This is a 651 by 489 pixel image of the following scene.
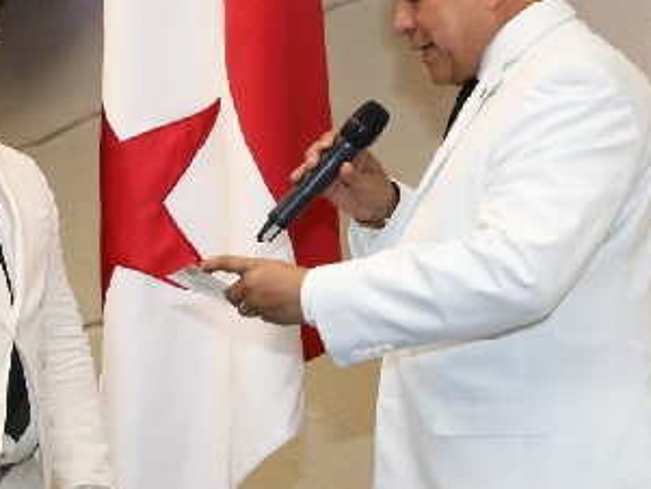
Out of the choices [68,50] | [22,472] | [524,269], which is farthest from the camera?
[68,50]

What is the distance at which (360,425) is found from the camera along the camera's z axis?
4.38 m

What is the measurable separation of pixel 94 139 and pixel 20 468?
2620 millimetres

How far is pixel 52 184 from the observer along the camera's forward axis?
610cm

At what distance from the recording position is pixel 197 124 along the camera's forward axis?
3.44m

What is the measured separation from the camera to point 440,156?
2.73 m

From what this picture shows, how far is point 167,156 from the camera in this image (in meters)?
3.41

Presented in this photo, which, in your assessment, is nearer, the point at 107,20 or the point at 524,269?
the point at 524,269

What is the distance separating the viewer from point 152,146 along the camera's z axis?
3419 mm

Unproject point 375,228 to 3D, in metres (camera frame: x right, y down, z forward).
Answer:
(0.08, -0.03, 3.18)

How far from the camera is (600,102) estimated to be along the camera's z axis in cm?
251

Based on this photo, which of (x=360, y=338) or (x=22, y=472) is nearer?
(x=360, y=338)

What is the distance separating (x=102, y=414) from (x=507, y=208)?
124 centimetres

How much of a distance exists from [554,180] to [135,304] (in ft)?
3.84

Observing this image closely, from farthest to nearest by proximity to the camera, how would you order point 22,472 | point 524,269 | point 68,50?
point 68,50 → point 22,472 → point 524,269

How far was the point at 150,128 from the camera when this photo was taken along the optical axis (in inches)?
135

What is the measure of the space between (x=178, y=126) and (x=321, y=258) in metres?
0.36

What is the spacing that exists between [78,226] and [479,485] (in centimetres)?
353

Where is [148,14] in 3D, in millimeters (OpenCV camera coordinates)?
(-323, -421, 3463)

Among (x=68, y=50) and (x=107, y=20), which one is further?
(x=68, y=50)

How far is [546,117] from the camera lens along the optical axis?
2498 mm

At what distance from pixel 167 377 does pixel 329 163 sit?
2.54 feet

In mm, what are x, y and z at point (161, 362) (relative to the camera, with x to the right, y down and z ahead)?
(-295, 212, 3419)
